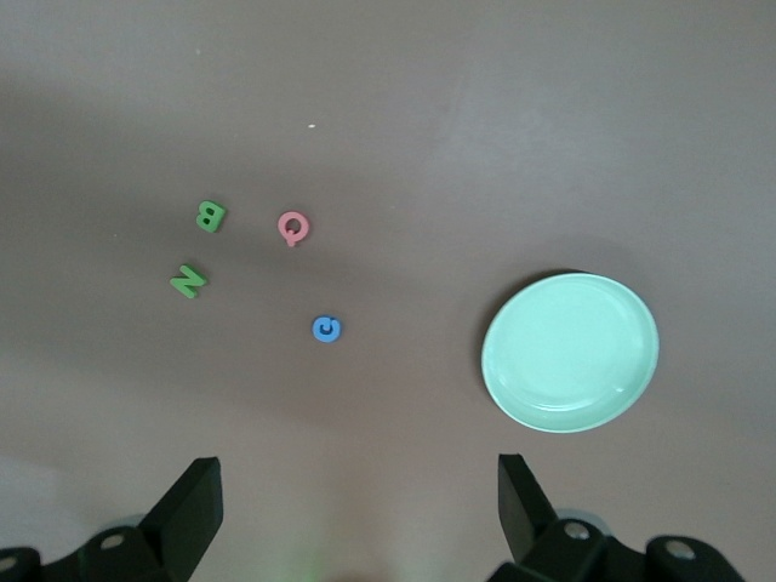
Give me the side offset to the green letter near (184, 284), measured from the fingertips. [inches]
8.7 in left

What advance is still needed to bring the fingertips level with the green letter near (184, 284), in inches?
15.0 in

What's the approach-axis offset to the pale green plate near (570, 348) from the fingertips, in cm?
38.4 cm

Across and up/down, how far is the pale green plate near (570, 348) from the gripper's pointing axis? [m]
0.227 m right, 0.051 m down

